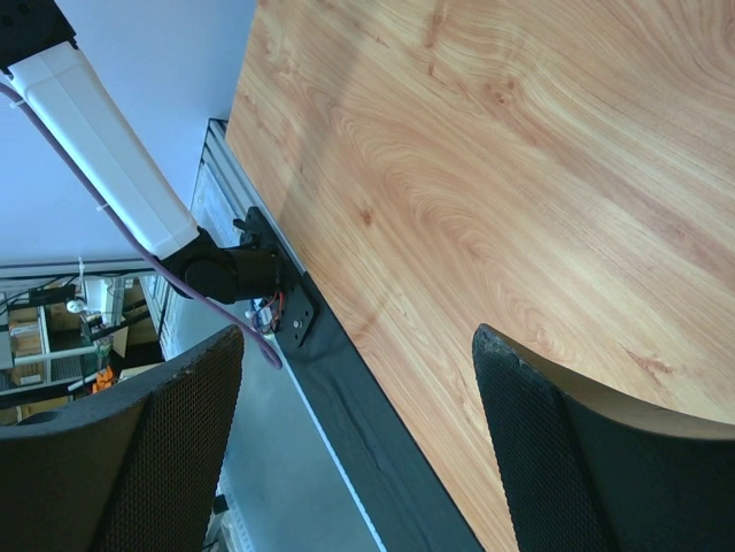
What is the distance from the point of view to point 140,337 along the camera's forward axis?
4.16m

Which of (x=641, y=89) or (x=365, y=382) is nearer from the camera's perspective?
(x=641, y=89)

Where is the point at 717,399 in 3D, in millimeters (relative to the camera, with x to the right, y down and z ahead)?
(178, 63, 220)

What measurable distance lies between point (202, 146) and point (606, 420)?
769 millimetres

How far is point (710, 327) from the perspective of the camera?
22.0cm

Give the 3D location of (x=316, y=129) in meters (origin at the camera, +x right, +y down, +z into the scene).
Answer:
(-0.050, -0.156, 0.481)

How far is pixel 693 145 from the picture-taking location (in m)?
0.22

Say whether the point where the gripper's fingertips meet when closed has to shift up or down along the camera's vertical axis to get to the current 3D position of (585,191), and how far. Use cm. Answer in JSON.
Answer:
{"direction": "up", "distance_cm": 6.9}

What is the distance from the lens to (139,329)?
13.473 feet

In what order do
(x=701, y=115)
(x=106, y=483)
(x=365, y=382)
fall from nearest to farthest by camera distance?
(x=106, y=483) → (x=701, y=115) → (x=365, y=382)

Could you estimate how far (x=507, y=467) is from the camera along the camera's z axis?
0.379 ft

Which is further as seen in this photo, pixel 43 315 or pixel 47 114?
pixel 43 315

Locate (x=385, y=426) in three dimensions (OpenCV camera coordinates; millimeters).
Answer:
(22, 144, 423)

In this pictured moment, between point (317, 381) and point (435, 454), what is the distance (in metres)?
0.18

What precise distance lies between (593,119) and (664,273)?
9.6 cm

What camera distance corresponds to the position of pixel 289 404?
0.57 metres

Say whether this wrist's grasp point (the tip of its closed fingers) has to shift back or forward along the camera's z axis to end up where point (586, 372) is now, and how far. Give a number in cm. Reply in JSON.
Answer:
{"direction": "forward", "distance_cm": 12.1}

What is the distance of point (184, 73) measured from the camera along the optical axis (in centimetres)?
63.3

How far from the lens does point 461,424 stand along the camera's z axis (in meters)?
0.35

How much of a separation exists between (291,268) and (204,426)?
42.2cm

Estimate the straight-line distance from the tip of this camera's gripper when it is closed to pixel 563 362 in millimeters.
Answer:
188

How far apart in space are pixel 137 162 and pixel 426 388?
0.32 metres

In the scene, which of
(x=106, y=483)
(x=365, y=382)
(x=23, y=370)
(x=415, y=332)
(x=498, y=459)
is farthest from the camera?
(x=23, y=370)

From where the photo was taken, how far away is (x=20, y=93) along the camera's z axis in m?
0.33

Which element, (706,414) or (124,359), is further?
(124,359)

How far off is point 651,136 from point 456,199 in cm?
13.5

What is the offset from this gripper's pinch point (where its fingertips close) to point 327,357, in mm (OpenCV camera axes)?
(-37, 71, 341)
